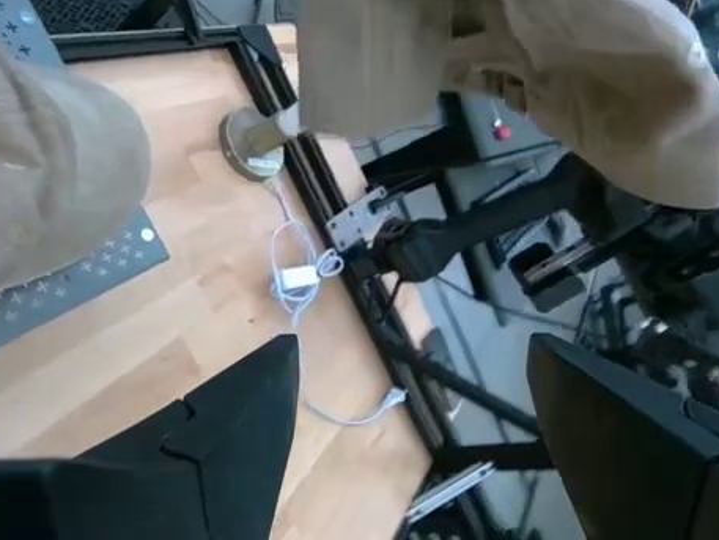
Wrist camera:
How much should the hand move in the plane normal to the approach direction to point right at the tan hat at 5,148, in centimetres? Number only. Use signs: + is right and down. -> -18.3, -2.4
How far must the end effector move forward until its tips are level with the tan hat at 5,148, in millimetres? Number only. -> 149
